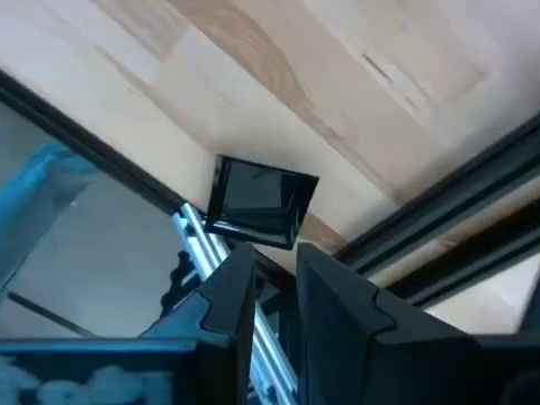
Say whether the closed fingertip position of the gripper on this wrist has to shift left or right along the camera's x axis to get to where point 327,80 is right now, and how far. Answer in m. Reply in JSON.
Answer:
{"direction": "right", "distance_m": 0.027}

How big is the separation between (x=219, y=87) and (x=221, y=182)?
0.06m

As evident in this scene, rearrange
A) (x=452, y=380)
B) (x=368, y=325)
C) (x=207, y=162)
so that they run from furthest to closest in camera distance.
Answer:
(x=207, y=162), (x=368, y=325), (x=452, y=380)

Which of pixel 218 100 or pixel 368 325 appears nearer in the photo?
pixel 368 325

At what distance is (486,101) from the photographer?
199mm

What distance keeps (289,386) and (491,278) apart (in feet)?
0.50

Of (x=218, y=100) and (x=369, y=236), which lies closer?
(x=218, y=100)

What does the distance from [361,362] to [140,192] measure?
0.695 feet

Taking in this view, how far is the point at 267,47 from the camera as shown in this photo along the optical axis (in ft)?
0.62

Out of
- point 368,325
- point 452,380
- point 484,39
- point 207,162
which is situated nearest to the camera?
point 452,380

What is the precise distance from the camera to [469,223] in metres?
0.23

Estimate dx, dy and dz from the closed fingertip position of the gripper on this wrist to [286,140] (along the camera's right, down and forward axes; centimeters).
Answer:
(0.6, -5.5, 11.0)

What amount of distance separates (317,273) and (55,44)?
19.7 cm

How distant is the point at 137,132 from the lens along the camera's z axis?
0.22 meters

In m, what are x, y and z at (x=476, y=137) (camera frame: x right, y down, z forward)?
(0.116, -0.036, 0.211)

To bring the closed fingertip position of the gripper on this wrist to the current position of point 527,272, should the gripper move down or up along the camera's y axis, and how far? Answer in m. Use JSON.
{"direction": "down", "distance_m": 0.028}

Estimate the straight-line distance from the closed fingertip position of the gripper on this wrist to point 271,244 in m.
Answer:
0.14

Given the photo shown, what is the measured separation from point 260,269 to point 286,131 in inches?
4.45

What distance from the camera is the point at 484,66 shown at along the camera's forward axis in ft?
0.62

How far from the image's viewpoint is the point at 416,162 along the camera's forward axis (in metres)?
0.22

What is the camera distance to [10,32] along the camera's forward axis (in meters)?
0.19

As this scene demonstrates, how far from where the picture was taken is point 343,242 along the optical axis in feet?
0.87

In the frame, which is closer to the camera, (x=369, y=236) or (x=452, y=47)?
(x=452, y=47)

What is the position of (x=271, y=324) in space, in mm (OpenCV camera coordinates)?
(1, 82, 248)

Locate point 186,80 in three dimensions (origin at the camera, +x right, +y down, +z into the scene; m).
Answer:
(-0.047, -0.068, 0.202)

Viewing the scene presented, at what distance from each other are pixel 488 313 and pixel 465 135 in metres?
0.15

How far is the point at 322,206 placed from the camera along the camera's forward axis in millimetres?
247
